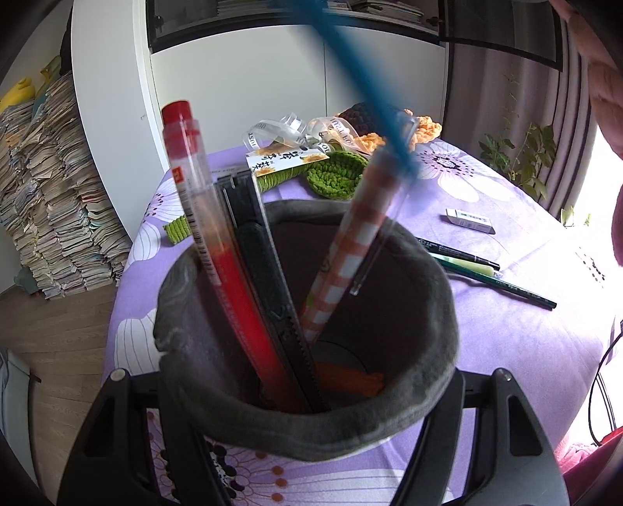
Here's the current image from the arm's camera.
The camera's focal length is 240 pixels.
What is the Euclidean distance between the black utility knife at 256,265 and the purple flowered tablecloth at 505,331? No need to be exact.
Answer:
19 centimeters
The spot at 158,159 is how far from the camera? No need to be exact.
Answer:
56 centimeters
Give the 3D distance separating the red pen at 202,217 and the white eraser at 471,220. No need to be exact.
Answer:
26 centimeters
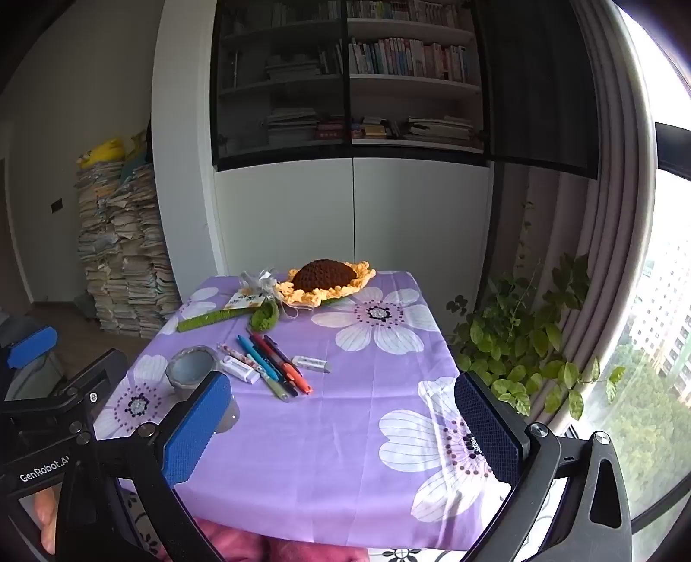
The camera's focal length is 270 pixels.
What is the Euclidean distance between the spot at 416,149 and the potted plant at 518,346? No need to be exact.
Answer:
73 centimeters
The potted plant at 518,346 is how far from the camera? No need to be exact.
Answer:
62 centimeters
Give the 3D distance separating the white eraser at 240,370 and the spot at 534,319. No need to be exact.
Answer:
73 centimeters
